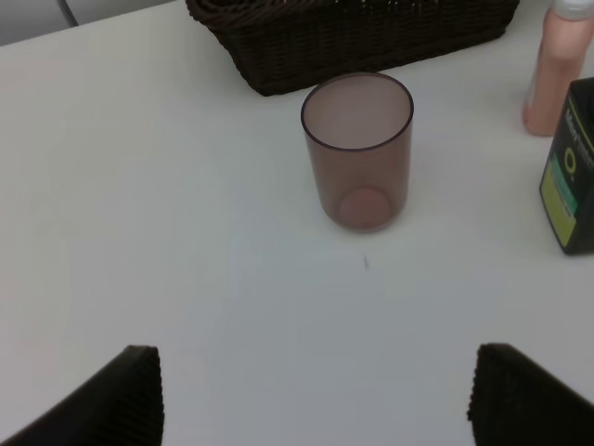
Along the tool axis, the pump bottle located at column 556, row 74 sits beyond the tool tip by 29.3 centimetres.
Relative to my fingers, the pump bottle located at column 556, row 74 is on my right.
